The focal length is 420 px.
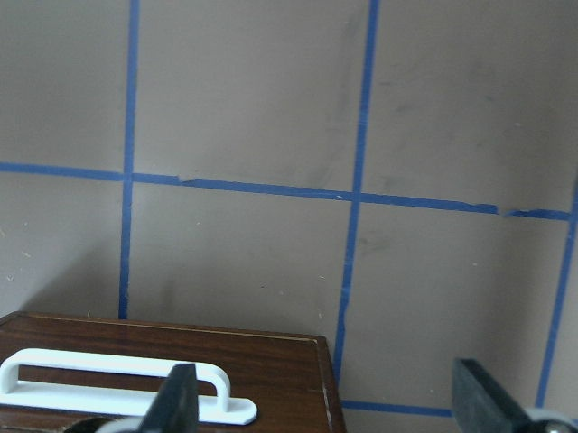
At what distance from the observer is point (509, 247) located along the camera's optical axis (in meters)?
0.456

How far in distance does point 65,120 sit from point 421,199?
1.270 feet

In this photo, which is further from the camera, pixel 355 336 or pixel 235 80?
pixel 355 336

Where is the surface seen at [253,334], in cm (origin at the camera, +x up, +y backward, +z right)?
(-13.2, -45.8, -4.5)

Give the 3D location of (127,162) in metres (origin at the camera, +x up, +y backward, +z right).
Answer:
(0.054, -0.445, -0.177)

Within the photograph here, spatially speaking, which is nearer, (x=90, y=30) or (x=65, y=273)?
(x=90, y=30)

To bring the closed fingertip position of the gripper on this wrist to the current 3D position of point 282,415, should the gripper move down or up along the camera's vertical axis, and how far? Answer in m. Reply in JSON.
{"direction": "down", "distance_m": 0.096}

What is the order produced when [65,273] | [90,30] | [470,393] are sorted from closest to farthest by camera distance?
[470,393] < [90,30] < [65,273]

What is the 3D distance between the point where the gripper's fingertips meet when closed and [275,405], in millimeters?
199

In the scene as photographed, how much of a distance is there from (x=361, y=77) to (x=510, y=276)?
0.272 meters

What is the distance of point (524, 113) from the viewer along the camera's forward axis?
1.436 feet

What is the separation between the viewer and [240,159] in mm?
444

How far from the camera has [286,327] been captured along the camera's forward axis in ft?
1.535

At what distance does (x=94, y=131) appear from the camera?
0.440 metres

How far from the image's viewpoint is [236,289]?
46.2 centimetres

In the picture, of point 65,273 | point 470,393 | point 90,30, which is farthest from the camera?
point 65,273

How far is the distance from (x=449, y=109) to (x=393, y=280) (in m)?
0.192

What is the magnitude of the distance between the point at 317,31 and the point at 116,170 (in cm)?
25.7

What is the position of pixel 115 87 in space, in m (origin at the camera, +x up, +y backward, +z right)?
(0.131, -0.435, -0.187)

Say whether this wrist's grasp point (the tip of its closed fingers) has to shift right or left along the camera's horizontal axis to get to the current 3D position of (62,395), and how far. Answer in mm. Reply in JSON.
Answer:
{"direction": "left", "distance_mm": 185}

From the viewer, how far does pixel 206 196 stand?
44.9 cm

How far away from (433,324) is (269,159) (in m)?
0.259

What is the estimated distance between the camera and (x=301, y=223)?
453 mm

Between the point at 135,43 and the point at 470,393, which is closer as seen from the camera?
the point at 470,393

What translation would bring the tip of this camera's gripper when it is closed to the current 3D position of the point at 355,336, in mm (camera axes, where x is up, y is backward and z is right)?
(-78, -310, 58)

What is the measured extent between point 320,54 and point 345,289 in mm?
252

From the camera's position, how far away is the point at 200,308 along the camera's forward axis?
1.526ft
